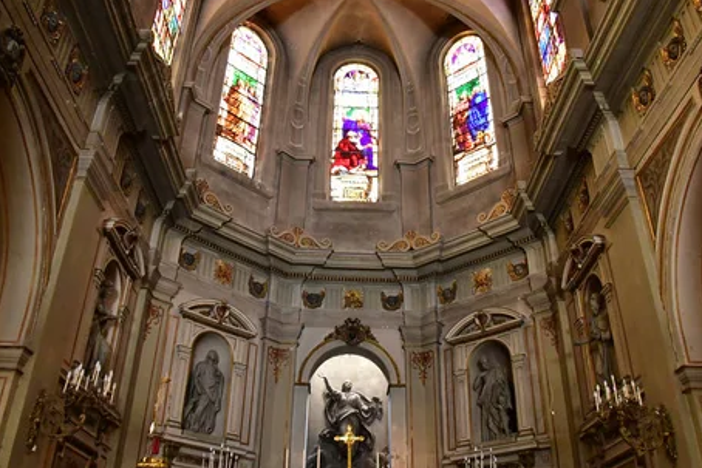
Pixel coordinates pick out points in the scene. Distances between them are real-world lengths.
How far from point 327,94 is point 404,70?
7.06 ft

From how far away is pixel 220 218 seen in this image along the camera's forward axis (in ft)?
42.4

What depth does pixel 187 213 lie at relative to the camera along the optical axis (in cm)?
1250

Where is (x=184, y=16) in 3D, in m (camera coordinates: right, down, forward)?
(-3.56, -4.68, 13.73)

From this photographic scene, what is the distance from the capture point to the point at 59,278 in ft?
25.2

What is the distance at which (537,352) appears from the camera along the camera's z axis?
11.8m

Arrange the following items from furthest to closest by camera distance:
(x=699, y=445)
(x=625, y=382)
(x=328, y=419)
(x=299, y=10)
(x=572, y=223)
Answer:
(x=299, y=10), (x=328, y=419), (x=572, y=223), (x=625, y=382), (x=699, y=445)

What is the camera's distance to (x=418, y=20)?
16.9m

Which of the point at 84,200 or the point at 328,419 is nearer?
the point at 84,200

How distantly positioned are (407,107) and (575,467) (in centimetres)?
972

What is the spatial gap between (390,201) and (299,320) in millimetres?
3786

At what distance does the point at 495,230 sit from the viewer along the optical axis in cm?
1296

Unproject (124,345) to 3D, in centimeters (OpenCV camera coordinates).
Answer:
(-369, 181, 1043)

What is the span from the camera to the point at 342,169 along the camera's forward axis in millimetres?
16087

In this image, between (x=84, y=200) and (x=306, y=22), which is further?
(x=306, y=22)

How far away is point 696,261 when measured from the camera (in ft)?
23.8

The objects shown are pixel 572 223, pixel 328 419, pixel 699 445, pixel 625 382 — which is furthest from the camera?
pixel 328 419

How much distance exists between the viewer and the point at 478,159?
14922mm

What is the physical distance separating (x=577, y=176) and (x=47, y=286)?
8124mm

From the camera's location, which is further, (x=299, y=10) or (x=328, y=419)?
(x=299, y=10)

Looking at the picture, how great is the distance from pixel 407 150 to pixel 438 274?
11.9ft

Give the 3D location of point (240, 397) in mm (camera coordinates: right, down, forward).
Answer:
(-2149, 3190, 12424)

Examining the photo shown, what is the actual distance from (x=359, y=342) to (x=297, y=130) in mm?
5796
